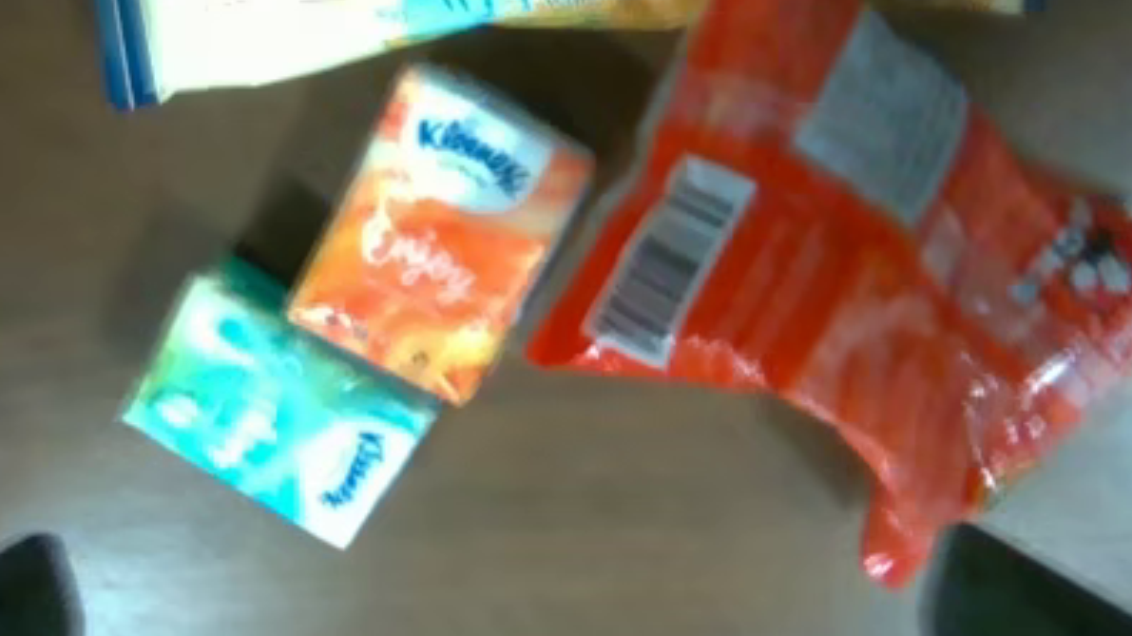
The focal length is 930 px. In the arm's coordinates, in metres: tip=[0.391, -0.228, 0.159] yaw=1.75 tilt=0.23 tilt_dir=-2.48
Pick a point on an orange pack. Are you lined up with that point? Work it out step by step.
Orange pack: at (469, 181)
Going straight down, the gripper lands at: (565, 245)
Offset right in the image: about -0.024 m
Offset up in the image: about 0.015 m
Image right, in the arm's axes = (cos(yaw), sin(yaw)) = (cos(1.75), sin(1.75)) = (-0.178, 0.984)
Image up, in the arm's axes = (-sin(yaw), cos(yaw)) = (-0.984, -0.178)
Move = offset right * image right + offset up * image up = -0.024 * (-0.178, 0.984) + 0.015 * (-0.984, -0.178) = (-0.010, -0.026) m
Goal = tip + move = (0.391, -0.228) + (-0.010, -0.026) = (0.381, -0.254) m
Length of the move = sqrt((-0.010)^2 + (-0.026)^2) = 0.028 m
Lined up (within 0.02 m)? 0.028 >= 0.02, so no
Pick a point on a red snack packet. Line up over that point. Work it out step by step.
Red snack packet: at (842, 263)
Going straight down, the gripper lands at: (565, 245)
Offset right in the image: about 0.063 m
Offset up in the image: about 0.002 m
Image right, in the arm's axes = (cos(yaw), sin(yaw)) = (cos(1.75), sin(1.75)) = (-0.178, 0.984)
Image up, in the arm's axes = (-sin(yaw), cos(yaw)) = (-0.984, -0.178)
Move = offset right * image right + offset up * image up = 0.063 * (-0.178, 0.984) + 0.002 * (-0.984, -0.178) = (-0.013, 0.062) m
Goal = tip + move = (0.391, -0.228) + (-0.013, 0.062) = (0.378, -0.166) m
Length of the move = sqrt((-0.013)^2 + 0.062^2) = 0.063 m
Already lined up (within 0.02 m)? 0.063 >= 0.02, so no
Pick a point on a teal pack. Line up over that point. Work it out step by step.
Teal pack: at (255, 403)
Going straight down, the gripper lands at: (565, 245)
Offset right in the image: about -0.084 m
Offset up in the image: about -0.047 m
Image right, in the arm's axes = (cos(yaw), sin(yaw)) = (cos(1.75), sin(1.75)) = (-0.178, 0.984)
Image up, in the arm's axes = (-sin(yaw), cos(yaw)) = (-0.984, -0.178)
Move = offset right * image right + offset up * image up = -0.084 * (-0.178, 0.984) + (-0.047) * (-0.984, -0.178) = (0.061, -0.074) m
Goal = tip + move = (0.391, -0.228) + (0.061, -0.074) = (0.452, -0.302) m
Length of the move = sqrt(0.061^2 + (-0.074)^2) = 0.096 m
Already lined up (within 0.02 m)? 0.096 >= 0.02, so no
